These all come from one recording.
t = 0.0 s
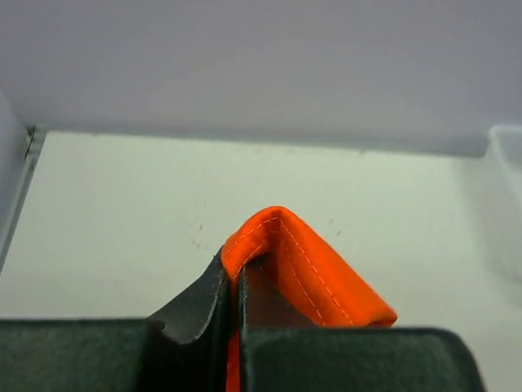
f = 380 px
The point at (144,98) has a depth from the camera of 70.3 cm.
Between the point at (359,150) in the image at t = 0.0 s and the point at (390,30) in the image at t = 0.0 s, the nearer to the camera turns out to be the point at (390,30) in the image at t = 0.0 s.
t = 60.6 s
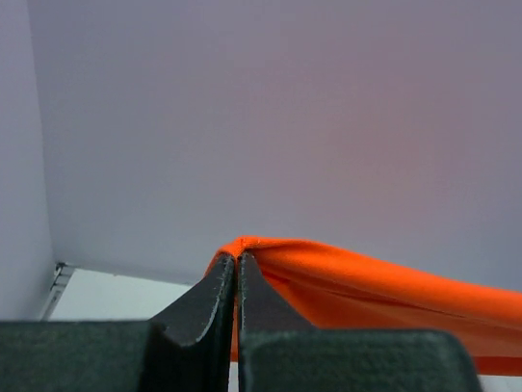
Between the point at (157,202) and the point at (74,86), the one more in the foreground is the point at (74,86).
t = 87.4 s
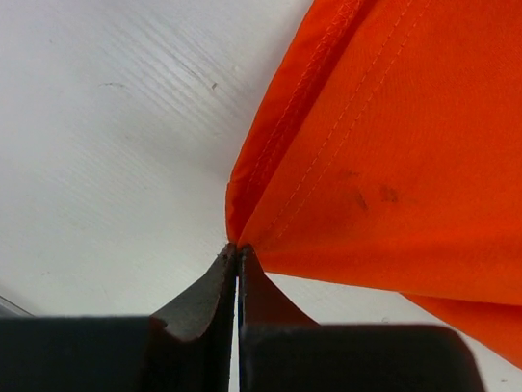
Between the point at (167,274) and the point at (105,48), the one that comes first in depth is the point at (105,48).
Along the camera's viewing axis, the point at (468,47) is 14.8 cm out.
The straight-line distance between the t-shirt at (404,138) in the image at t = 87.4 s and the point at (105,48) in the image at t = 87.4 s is 13.3 cm.
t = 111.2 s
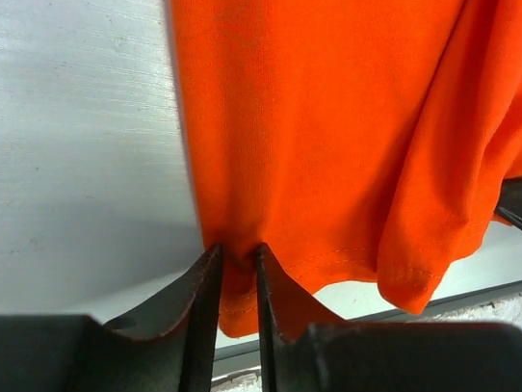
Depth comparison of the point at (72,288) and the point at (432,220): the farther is the point at (432,220).
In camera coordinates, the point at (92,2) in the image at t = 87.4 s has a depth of 15.3 cm.
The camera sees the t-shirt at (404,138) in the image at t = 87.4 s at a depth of 16.2 cm.
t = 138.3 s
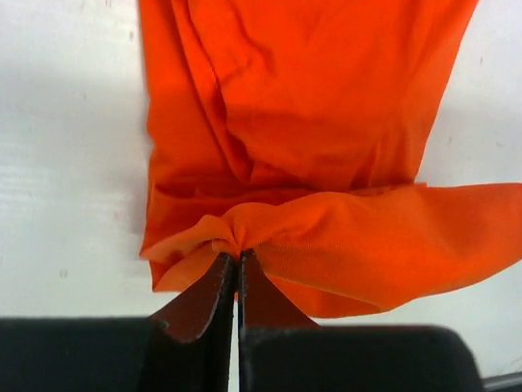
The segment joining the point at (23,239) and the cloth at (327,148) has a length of 19.0 cm.
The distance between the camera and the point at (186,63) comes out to 20.9 cm.
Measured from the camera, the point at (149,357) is 3.6 cm away.
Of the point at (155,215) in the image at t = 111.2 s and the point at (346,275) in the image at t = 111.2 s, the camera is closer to the point at (155,215) in the image at t = 111.2 s.
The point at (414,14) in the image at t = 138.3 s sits 24.8 cm from the camera.
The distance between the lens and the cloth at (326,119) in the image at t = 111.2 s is 14.1 cm.
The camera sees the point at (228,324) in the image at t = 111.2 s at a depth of 16.4 cm.
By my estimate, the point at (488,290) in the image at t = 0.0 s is 68.9 cm from the camera.
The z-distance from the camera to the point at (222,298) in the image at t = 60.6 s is 9.6 cm.
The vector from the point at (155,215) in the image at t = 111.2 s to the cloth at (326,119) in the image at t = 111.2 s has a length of 7.1 cm.
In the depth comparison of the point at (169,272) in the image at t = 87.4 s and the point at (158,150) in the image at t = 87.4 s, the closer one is the point at (158,150) in the image at t = 87.4 s.
